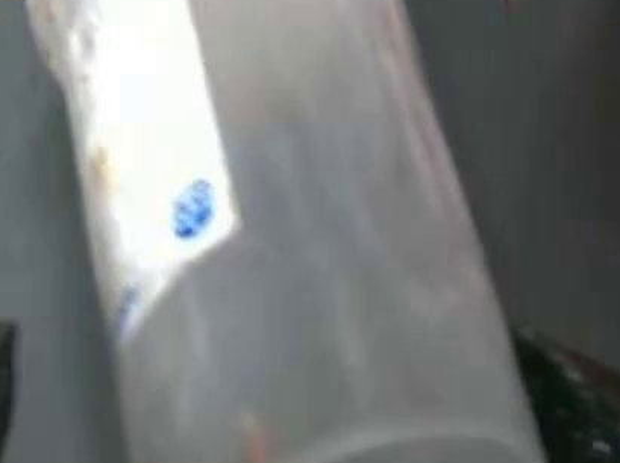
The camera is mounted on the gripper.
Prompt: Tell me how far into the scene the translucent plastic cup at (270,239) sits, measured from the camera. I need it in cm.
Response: 11 centimetres.

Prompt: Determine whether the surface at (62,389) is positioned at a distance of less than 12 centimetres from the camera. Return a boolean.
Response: False

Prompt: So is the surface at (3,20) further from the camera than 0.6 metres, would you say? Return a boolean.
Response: False

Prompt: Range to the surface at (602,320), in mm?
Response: 166 millimetres.

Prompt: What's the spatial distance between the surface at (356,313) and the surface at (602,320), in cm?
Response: 9 centimetres.

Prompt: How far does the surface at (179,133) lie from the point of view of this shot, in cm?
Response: 12 centimetres.

